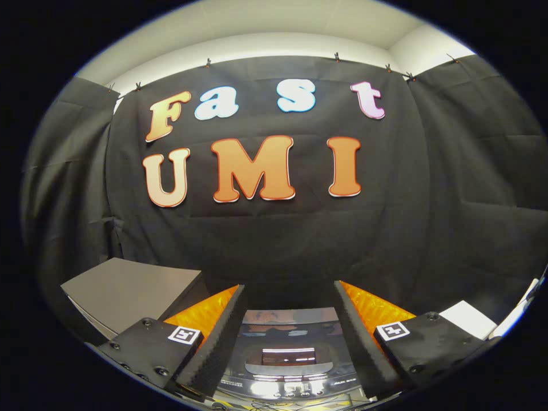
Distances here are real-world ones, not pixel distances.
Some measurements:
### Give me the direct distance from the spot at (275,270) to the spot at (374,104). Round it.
About 116 centimeters apart.

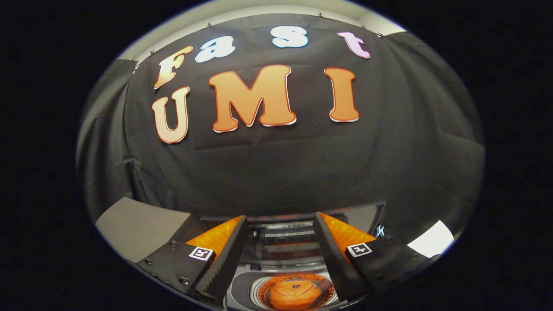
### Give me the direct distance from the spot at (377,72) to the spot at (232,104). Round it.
About 84 centimeters apart.

